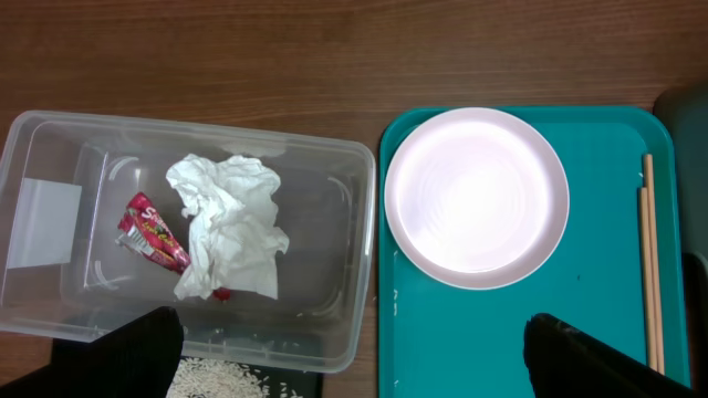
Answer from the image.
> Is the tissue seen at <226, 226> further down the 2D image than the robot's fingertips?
No
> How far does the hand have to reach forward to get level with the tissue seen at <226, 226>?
8.3 inches
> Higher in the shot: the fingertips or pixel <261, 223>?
Pixel <261, 223>
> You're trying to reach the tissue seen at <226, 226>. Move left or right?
Left
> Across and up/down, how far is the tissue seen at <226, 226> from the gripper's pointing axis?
Left: 4.6 inches and down: 3.6 inches
